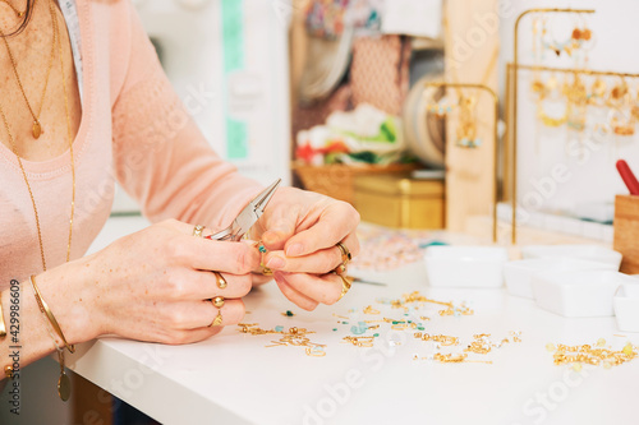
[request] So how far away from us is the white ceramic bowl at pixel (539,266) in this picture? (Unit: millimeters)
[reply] 1049 mm
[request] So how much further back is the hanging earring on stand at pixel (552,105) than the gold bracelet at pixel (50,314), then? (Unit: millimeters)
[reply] 436 mm
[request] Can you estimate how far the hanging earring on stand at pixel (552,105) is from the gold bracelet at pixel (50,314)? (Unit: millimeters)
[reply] 660 mm
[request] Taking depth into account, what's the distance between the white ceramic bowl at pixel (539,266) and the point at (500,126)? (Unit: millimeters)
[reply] 407 mm
